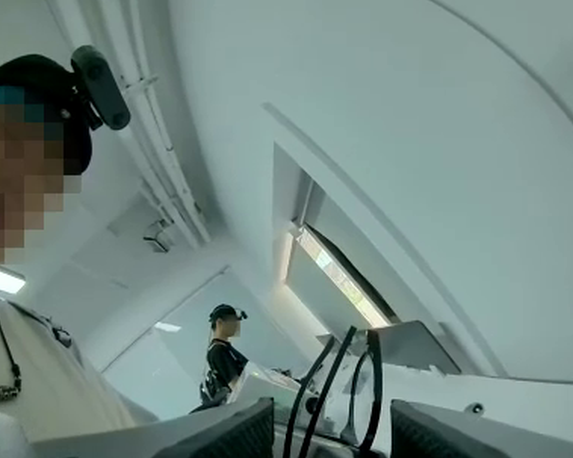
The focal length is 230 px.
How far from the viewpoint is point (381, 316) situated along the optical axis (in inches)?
48.10

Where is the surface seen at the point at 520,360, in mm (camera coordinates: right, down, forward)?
(632, 320, 349)

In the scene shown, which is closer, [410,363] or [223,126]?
[410,363]

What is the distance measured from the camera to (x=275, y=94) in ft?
2.42

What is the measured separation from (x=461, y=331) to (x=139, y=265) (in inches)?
129.14

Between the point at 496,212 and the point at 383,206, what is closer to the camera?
the point at 496,212

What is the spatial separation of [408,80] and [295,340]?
8.274 feet

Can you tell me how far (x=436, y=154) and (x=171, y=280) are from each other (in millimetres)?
2943

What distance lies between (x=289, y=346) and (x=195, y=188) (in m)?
2.11

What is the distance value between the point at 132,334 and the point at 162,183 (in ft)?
5.96

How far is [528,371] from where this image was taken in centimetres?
32.8

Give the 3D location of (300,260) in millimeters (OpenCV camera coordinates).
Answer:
(108, 256, 1857)

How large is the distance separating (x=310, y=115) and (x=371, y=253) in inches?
26.45

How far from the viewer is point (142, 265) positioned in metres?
2.74

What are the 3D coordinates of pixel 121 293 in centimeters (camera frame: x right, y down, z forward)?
(-210.1, 69.8, 255.3)

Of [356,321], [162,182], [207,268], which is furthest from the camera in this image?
[207,268]

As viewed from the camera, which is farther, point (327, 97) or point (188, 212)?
point (188, 212)

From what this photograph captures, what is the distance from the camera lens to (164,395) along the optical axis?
6.670 ft

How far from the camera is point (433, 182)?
43.4 cm

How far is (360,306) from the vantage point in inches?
54.26

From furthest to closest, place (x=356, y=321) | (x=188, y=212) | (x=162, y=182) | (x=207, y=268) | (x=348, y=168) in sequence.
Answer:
(x=207, y=268)
(x=188, y=212)
(x=162, y=182)
(x=356, y=321)
(x=348, y=168)

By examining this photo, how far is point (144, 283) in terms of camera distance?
2.64 m

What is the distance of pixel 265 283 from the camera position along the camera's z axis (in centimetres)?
267.2
